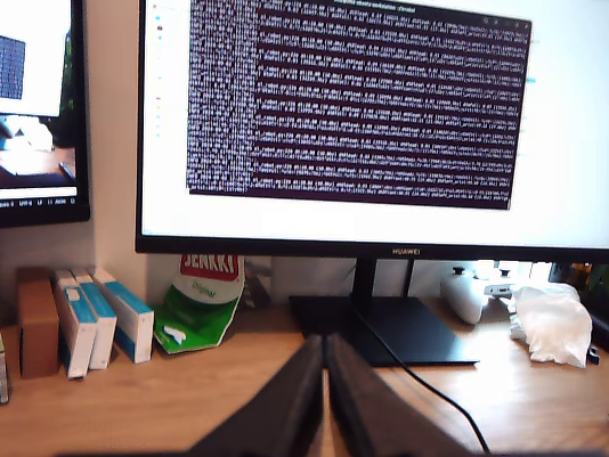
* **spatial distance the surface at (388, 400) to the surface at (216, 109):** 0.442 metres.
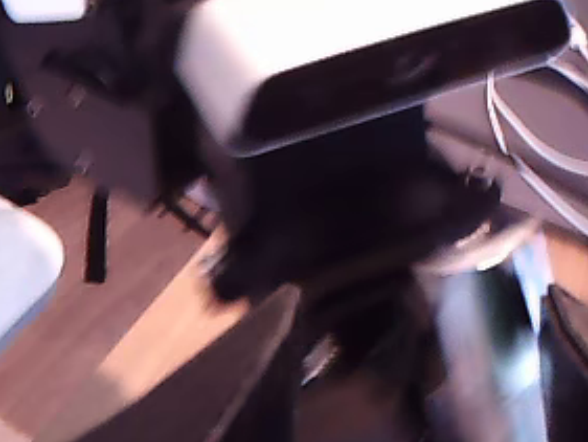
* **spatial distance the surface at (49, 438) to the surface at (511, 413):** 0.323 metres.
